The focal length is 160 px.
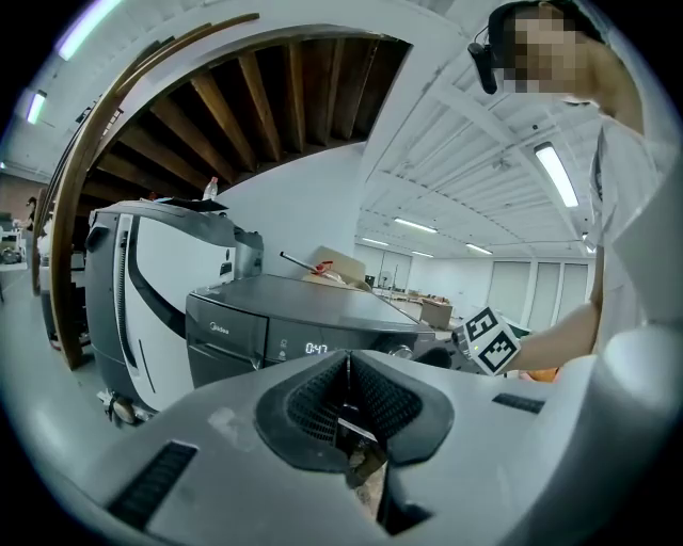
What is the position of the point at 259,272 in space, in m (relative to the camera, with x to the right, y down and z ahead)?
(-0.732, 0.002, 1.332)

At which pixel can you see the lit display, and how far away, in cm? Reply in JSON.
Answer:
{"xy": [316, 348], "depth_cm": 28.8}

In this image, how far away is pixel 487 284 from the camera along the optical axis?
4.093 m

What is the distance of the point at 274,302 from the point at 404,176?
2.757 m

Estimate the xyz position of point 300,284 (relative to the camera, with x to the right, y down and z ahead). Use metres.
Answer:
(-0.189, 0.054, 0.706)

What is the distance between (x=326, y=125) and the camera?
1171mm

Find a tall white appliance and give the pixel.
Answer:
(140, 282)

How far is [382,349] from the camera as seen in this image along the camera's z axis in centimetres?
31.1

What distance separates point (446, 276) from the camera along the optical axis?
522.6 cm

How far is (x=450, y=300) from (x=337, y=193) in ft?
17.627

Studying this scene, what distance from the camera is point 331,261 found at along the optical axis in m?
1.204

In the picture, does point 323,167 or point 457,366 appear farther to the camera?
point 323,167

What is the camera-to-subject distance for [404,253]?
515.8 cm

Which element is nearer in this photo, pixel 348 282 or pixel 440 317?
pixel 348 282

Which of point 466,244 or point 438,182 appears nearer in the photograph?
point 438,182

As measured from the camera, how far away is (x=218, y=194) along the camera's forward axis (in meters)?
1.358

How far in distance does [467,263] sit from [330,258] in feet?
17.970

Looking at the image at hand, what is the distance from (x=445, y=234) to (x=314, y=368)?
4.952 m

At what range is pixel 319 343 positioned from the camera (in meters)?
0.289
